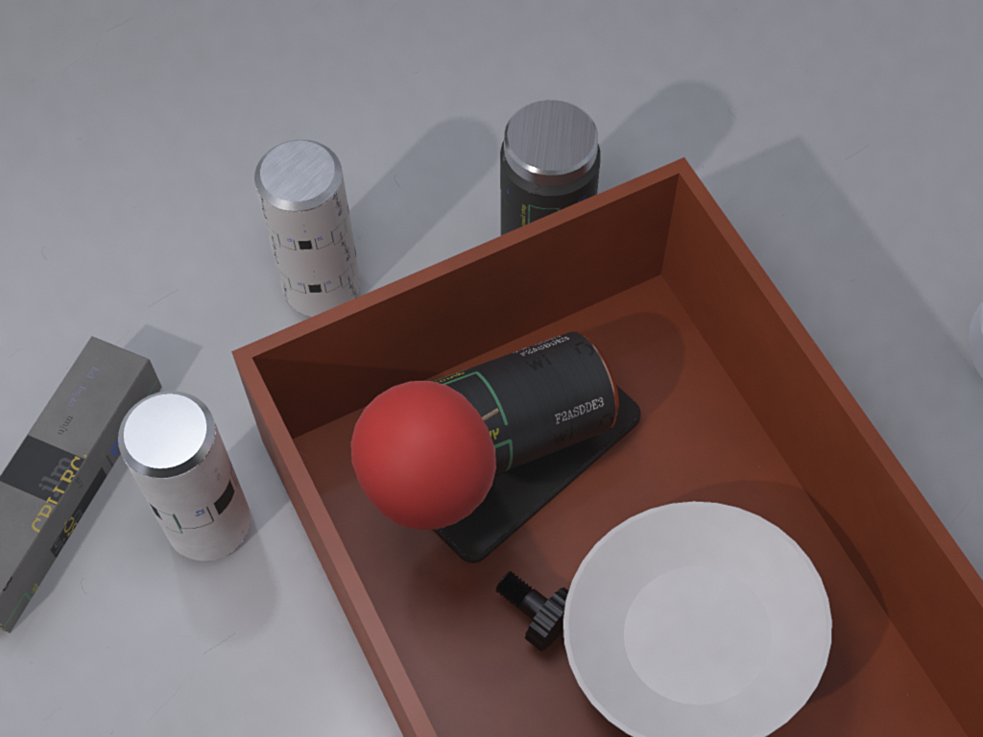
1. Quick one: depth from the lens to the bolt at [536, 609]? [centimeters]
85.1
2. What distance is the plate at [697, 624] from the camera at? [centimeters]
84.2
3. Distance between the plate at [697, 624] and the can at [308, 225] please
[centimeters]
33.1
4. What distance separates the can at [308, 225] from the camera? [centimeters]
87.9
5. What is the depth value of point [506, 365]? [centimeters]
86.9
